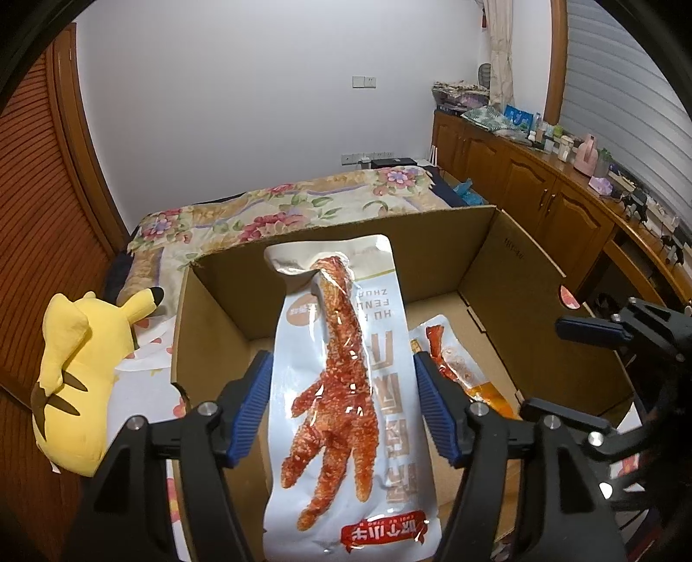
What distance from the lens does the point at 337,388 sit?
0.105 meters

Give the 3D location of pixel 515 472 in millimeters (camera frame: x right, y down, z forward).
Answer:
(154, 164, 155)

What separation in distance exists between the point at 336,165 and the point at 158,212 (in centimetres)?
132.8

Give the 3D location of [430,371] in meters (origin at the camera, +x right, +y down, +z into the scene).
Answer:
(0.035, 0.033, 0.098)

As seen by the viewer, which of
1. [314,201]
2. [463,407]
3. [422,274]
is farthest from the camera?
[314,201]

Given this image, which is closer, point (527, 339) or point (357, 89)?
point (527, 339)

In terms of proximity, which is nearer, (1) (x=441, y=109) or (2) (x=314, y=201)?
(2) (x=314, y=201)

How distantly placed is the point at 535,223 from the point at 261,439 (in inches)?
60.74

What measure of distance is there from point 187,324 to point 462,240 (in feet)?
0.872

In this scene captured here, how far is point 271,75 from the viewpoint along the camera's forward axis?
1.225 meters

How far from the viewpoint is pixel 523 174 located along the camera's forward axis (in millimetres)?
1112

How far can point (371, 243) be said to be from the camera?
146 mm

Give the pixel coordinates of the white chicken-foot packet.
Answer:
[342, 389]

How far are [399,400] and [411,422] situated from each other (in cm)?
1.1

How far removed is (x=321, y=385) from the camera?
0.352ft

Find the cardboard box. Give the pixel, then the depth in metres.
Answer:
(433, 242), 0.250 metres

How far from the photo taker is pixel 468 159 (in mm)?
1533

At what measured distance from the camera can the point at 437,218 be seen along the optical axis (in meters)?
0.230

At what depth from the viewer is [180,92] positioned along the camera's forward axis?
1081 mm
